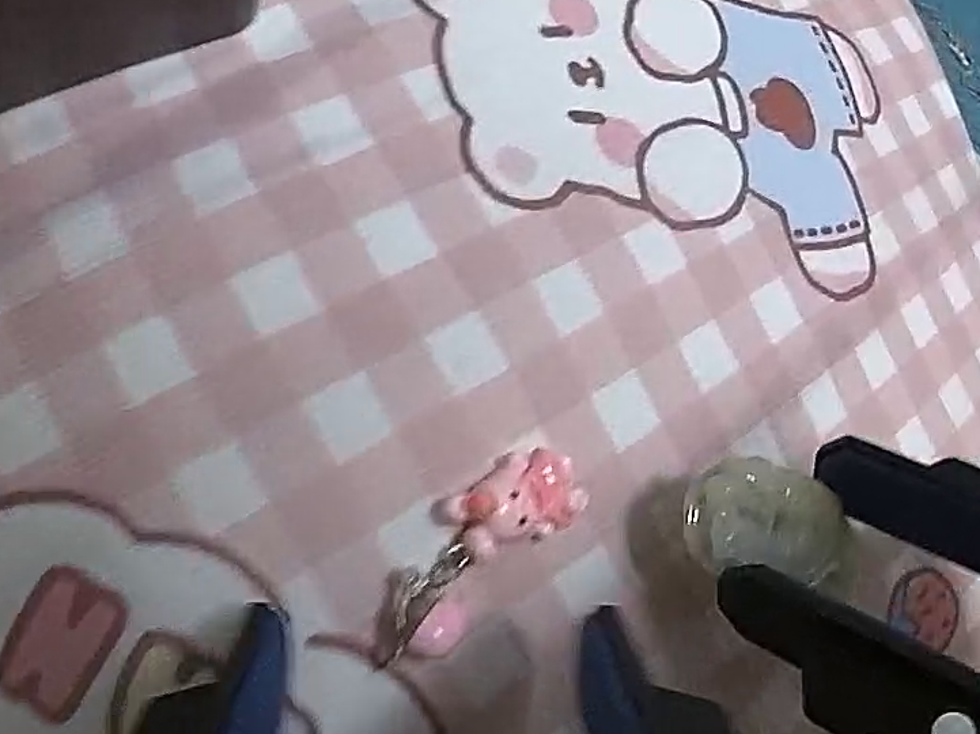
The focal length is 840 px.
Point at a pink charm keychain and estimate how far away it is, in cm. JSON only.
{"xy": [525, 502], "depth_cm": 14.2}
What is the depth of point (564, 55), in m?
0.167
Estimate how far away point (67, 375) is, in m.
0.124
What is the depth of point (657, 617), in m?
0.151
